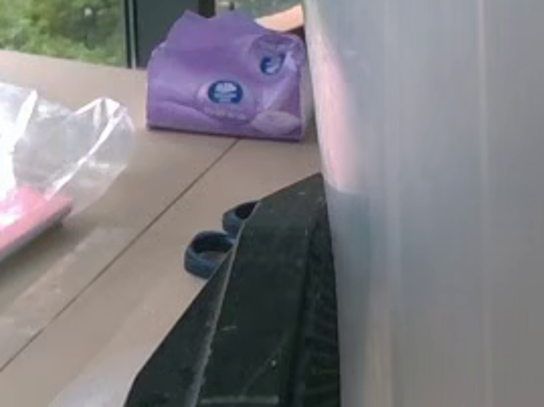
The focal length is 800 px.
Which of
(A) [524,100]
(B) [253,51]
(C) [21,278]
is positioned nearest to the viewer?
(A) [524,100]

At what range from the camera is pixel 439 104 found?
69 mm

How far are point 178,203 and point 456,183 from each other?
44.5 cm

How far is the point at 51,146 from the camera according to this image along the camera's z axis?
481 millimetres

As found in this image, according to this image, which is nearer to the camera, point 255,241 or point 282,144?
point 255,241

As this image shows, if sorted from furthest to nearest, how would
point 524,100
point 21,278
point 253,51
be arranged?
point 253,51, point 21,278, point 524,100

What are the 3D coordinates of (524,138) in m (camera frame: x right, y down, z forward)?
(0.022, -0.006, 0.067)

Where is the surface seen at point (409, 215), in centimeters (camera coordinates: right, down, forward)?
(1.3, 0.1, 7.4)

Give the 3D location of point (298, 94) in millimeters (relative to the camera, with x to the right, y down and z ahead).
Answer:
(20, -79, 584)

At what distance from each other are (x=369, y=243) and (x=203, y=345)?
1.8 centimetres

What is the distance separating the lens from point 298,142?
2.011 ft

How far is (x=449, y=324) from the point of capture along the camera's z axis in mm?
76

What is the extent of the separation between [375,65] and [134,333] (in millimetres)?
338

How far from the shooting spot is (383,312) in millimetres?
79

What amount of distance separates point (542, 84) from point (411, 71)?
1.1cm

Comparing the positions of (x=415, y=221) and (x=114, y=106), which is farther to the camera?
(x=114, y=106)

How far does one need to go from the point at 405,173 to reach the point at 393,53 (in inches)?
0.43

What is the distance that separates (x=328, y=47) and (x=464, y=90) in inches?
0.55

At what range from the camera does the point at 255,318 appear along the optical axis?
7.1 centimetres

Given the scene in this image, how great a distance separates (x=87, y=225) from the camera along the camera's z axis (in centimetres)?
48.2

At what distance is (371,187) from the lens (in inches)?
2.96

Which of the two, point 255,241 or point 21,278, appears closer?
point 255,241

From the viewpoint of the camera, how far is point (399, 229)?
75 millimetres
